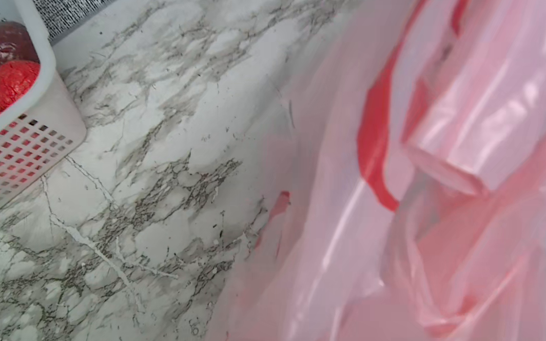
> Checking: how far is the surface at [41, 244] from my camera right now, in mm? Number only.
328
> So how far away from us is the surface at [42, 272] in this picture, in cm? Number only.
31.5
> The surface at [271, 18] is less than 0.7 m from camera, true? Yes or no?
Yes
